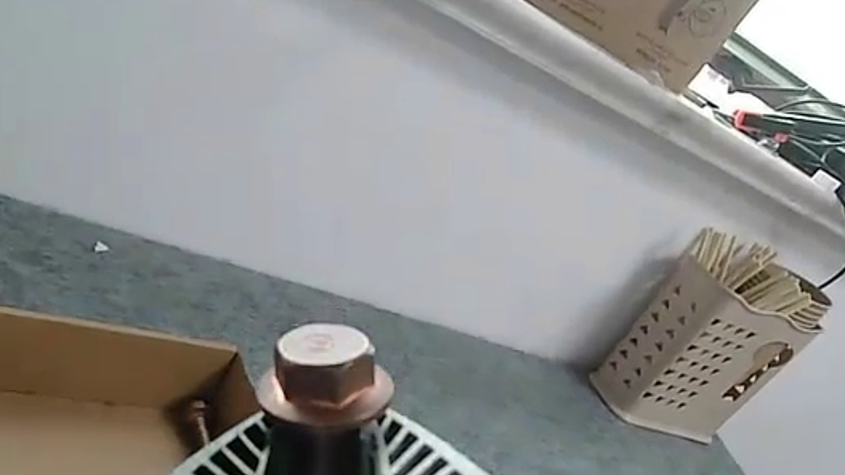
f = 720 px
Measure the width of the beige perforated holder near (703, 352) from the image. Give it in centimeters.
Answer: 13.7
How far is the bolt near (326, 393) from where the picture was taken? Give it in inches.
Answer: 4.2
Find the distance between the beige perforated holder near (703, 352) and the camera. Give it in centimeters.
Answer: 65.8
